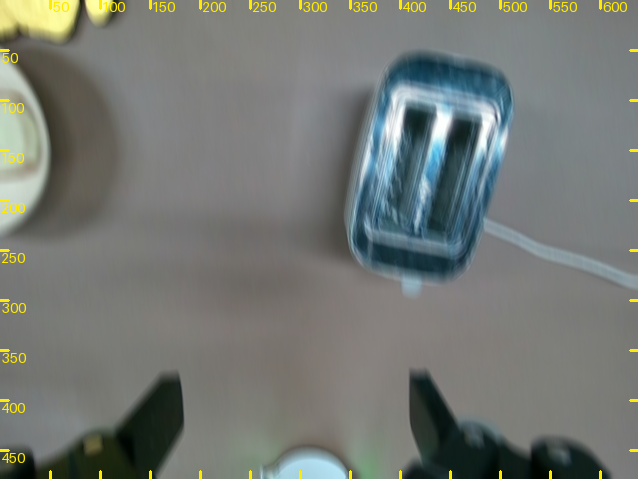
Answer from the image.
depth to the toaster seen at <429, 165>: 0.43 m
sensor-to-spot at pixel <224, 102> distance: 0.60 m
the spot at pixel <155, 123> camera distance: 0.61 m
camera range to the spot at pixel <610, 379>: 0.67 m
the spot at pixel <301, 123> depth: 0.60 m
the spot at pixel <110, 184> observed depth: 0.63 m
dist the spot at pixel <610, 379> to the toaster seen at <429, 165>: 0.56 m
